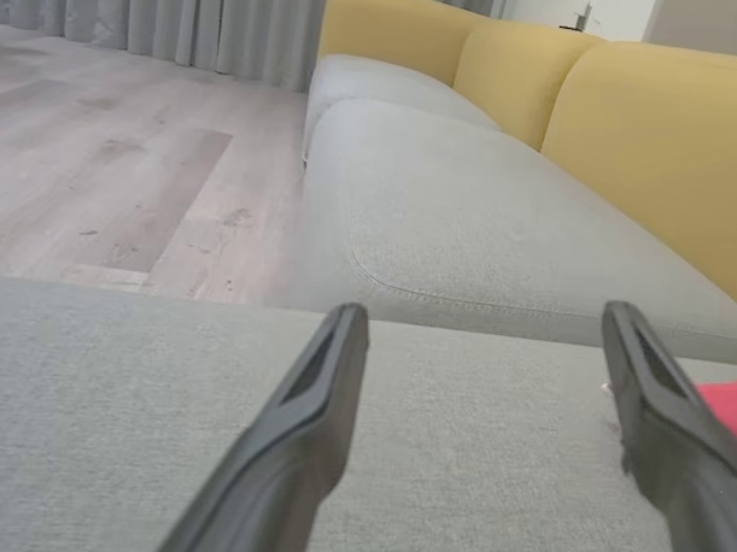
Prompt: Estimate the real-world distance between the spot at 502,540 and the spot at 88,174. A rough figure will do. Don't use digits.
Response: One hundred sixty-two centimetres.

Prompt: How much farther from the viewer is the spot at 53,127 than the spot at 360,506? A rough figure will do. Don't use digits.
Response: One hundred sixty-six centimetres.

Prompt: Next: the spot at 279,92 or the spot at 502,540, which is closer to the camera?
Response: The spot at 502,540.

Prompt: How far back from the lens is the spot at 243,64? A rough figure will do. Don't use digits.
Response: Three hundred forty-eight centimetres.

